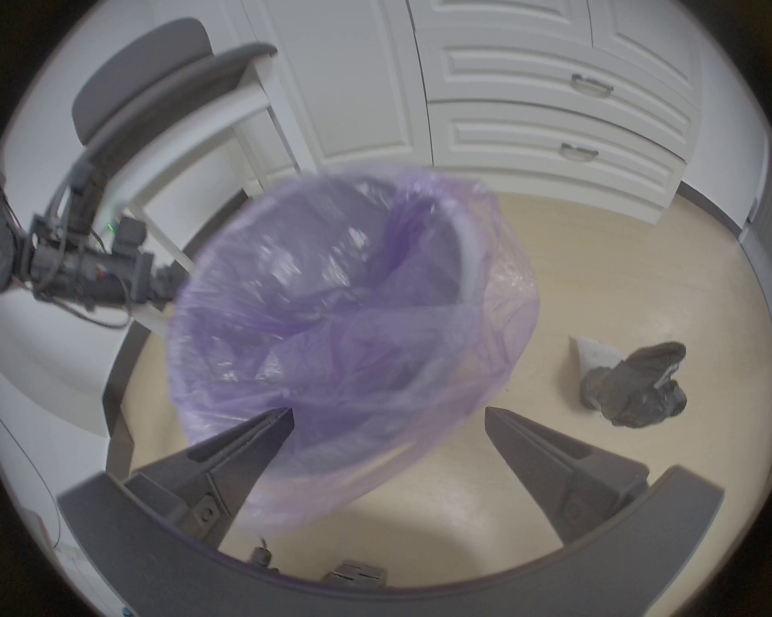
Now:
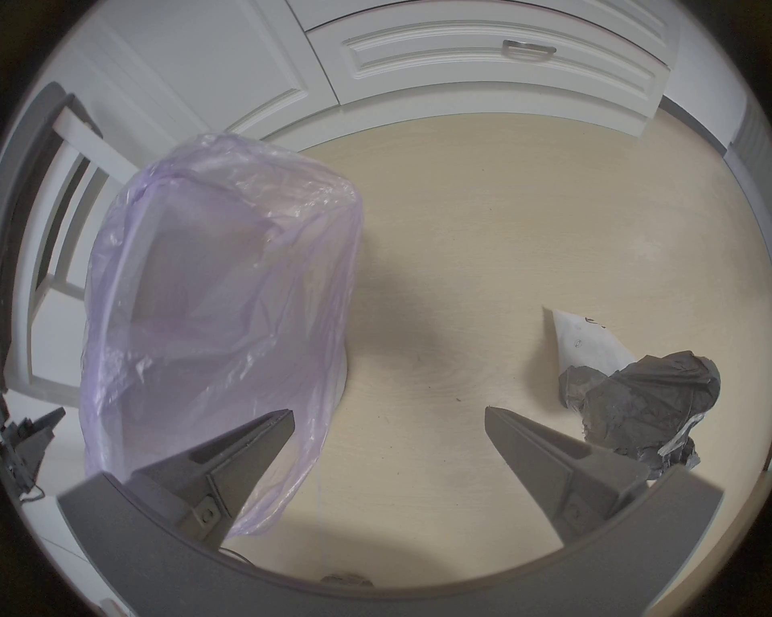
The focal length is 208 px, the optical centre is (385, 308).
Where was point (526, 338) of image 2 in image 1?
[557, 354]
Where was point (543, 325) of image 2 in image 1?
[569, 347]
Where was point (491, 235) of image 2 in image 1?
[536, 283]
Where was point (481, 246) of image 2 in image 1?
[528, 289]
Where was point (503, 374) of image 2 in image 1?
[540, 376]
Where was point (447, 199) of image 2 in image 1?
[506, 254]
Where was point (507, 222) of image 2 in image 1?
[547, 276]
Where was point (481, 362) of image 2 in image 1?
[525, 365]
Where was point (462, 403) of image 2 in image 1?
[510, 394]
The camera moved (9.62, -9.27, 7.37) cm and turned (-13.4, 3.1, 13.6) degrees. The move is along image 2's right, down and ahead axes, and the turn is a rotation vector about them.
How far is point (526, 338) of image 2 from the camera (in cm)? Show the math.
Same point in image 1: (557, 354)
Lens distortion: too large to triangulate
Depth ≈ 21.6 cm
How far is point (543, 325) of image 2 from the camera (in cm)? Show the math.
Same point in image 1: (569, 347)
Lens distortion: too large to triangulate
Depth ≈ 21.4 cm
